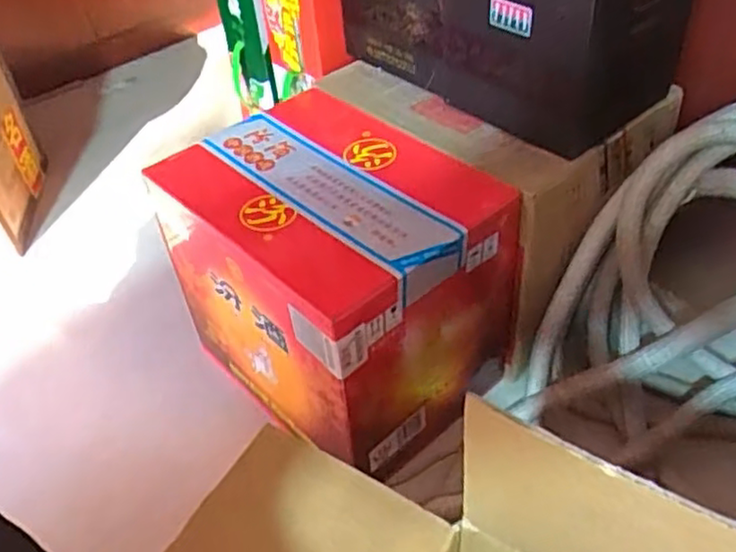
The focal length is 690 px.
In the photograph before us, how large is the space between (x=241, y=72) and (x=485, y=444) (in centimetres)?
84.2

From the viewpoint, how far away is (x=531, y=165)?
27.93 inches

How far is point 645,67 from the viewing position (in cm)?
69.9

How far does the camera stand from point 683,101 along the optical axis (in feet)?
2.57

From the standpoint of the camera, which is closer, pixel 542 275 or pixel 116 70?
pixel 542 275

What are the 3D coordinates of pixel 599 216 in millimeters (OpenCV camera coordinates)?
(240, -62, 718)

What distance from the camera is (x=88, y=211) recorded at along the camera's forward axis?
1162mm

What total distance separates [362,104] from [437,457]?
1.375ft

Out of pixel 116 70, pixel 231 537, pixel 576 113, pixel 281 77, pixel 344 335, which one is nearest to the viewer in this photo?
pixel 231 537

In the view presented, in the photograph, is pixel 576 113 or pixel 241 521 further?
pixel 576 113

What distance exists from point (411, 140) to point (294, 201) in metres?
0.15

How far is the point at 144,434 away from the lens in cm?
79.5

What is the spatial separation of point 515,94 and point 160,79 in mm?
1026

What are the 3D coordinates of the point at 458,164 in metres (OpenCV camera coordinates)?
(0.092, -0.113, 0.704)

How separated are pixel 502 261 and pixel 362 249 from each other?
160 mm

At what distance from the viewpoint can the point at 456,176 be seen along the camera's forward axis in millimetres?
695

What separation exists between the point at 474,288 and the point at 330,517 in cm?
33.1

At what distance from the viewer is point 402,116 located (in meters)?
0.79

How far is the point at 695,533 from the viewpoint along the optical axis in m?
0.29

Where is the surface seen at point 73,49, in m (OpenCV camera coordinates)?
(-0.598, -0.460, 1.408)

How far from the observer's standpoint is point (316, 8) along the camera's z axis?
861 millimetres

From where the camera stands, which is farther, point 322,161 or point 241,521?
point 322,161

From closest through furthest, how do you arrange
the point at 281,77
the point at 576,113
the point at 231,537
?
the point at 231,537
the point at 576,113
the point at 281,77
